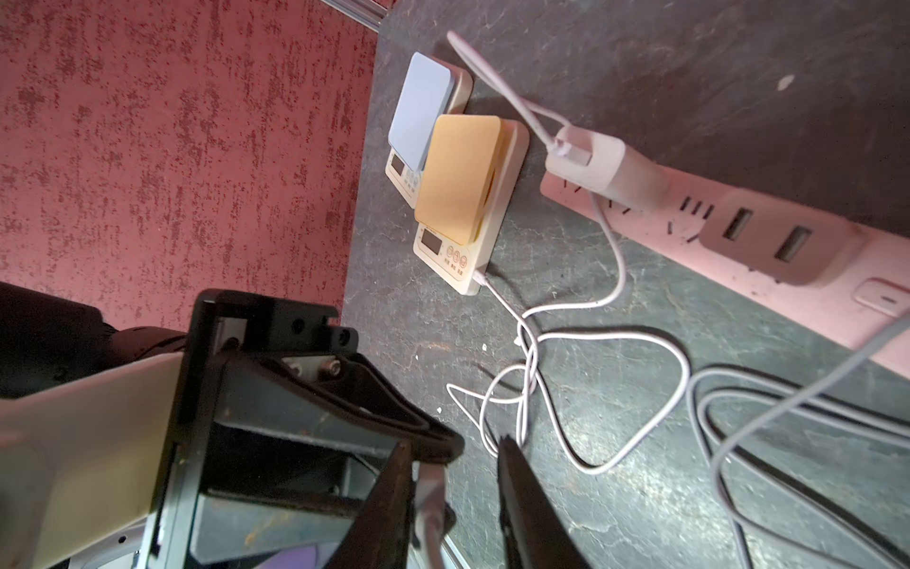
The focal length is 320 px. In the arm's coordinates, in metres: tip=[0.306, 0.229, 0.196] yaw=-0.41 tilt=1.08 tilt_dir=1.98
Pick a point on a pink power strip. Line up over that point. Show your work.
Pink power strip: at (826, 303)
Spot straight below the gripper: (686, 400)
Offset right in the picture ≈ 0.067 m
Offset up in the picture ≈ 0.049 m
Picture right, in the arm's axes = (cos(yaw), sin(yaw)) = (cos(-0.41), sin(-0.41)) = (0.917, -0.399)
Picture up, in the arm's axes = (-sin(yaw), cos(yaw)) = (0.399, 0.917)
Move = offset right × picture right + offset up × picture up = 0.067 × (0.917, -0.399) + 0.049 × (0.399, 0.917) = (0.081, 0.018) m
New position = tip + move = (0.306, 0.229) + (0.081, 0.018) = (0.387, 0.247) m
Distance to move = √(0.081² + 0.018²) = 0.083 m
Already lined up (within 0.02 m)? 0.083 ≥ 0.02, so no
